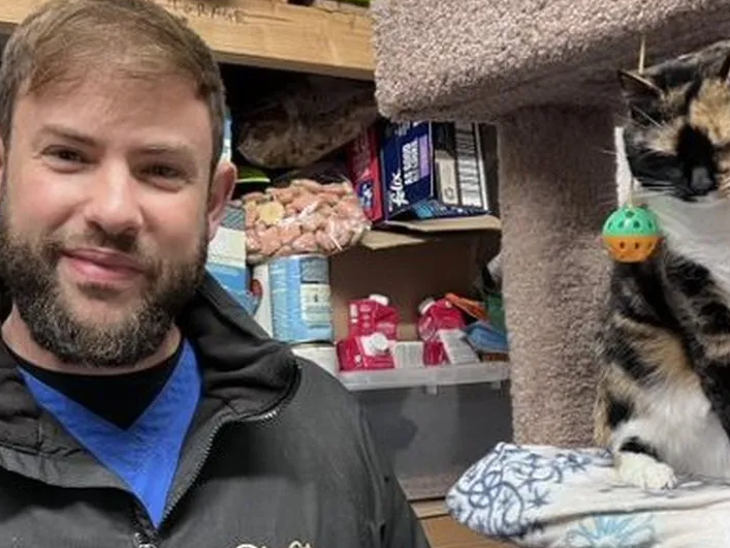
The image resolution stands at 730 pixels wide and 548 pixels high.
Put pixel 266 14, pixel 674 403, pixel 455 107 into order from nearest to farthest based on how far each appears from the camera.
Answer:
pixel 674 403, pixel 455 107, pixel 266 14

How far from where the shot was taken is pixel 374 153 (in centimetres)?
171

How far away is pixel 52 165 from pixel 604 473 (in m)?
0.49

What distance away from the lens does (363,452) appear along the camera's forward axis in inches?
39.3

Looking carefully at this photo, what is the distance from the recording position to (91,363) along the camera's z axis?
842 millimetres

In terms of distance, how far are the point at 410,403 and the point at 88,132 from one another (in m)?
0.94

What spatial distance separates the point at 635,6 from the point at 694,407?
31cm

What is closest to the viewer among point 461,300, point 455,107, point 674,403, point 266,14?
point 674,403

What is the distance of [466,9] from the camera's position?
1032 mm

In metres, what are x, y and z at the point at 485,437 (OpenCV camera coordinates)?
(0.19, 0.26, 1.72)

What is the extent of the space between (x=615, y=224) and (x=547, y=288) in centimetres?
27

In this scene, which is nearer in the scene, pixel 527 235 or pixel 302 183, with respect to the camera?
pixel 527 235

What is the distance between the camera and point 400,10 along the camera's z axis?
112cm

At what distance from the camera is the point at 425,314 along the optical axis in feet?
5.72

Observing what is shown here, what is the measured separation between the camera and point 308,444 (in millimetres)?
959

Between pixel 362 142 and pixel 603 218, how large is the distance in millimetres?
662

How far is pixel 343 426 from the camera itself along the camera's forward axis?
100 cm

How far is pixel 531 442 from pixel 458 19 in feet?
1.41

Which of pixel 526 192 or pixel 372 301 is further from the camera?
pixel 372 301

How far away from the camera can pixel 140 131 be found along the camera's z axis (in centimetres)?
83

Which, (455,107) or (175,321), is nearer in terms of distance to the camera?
(175,321)

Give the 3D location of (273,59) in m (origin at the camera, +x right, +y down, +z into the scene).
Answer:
(-0.12, -0.28, 1.45)

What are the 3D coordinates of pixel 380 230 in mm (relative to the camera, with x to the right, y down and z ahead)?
(24, -68, 1697)
